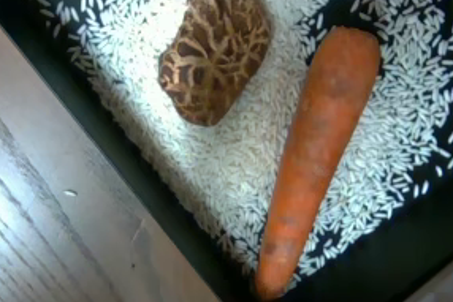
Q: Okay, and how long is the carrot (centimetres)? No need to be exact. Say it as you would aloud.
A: thirteen centimetres
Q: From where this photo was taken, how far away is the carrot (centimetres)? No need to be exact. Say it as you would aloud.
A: twenty-two centimetres
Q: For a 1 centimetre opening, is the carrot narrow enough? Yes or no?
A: no
